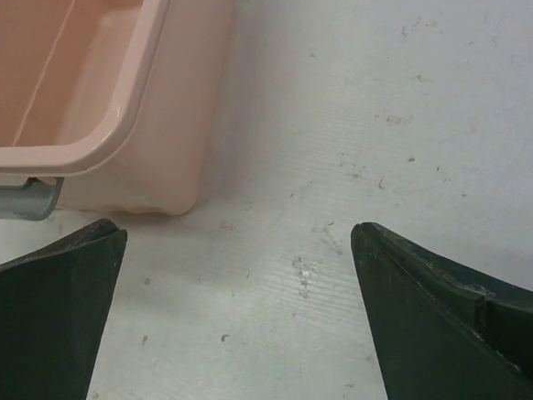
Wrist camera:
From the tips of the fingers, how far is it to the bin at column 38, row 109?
About 31 cm.

